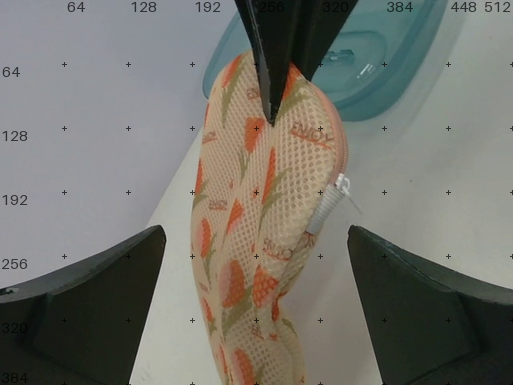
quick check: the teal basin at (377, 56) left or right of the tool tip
Right.
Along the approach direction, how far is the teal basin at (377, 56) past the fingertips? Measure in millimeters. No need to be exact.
About 315mm.
